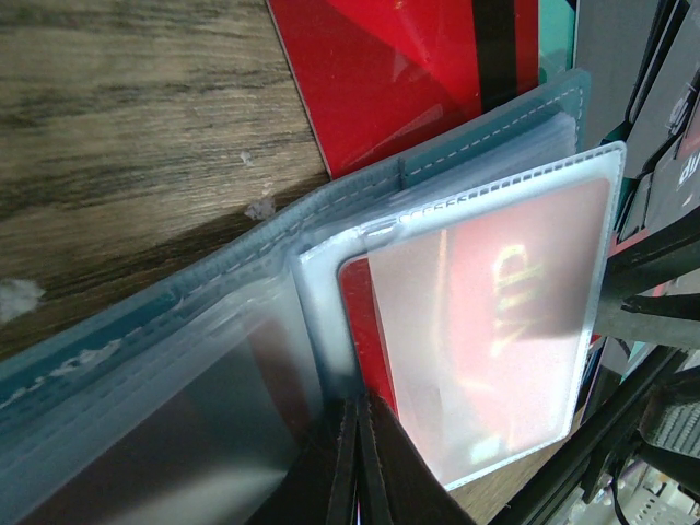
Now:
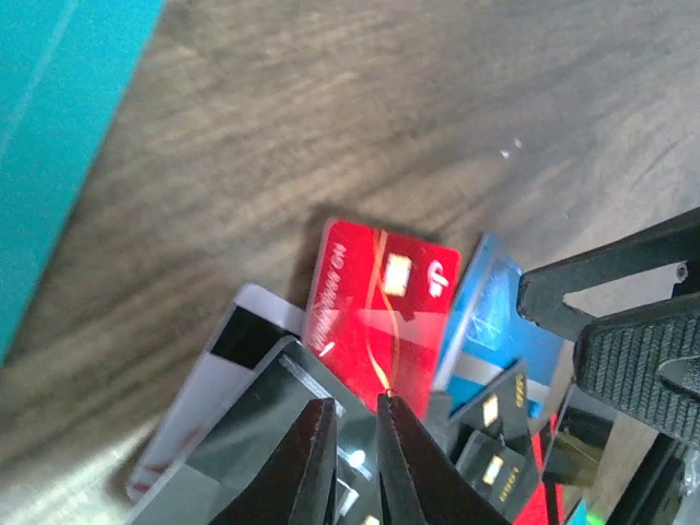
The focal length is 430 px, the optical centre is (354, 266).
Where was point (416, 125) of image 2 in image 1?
out of view
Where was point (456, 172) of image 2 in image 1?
out of view
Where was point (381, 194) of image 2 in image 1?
out of view
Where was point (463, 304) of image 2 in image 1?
out of view
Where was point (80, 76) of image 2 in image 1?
out of view
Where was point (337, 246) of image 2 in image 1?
out of view
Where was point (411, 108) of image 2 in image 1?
out of view
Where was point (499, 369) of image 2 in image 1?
out of view
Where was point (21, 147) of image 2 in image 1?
out of view
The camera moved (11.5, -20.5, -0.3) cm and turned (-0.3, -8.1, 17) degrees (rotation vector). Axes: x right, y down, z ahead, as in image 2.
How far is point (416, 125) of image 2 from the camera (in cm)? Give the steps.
In image 1: out of view, so can't triangulate
Estimated depth ≈ 12.4 cm
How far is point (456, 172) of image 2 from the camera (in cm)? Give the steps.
In image 1: out of view, so can't triangulate
Estimated depth ≈ 13.9 cm
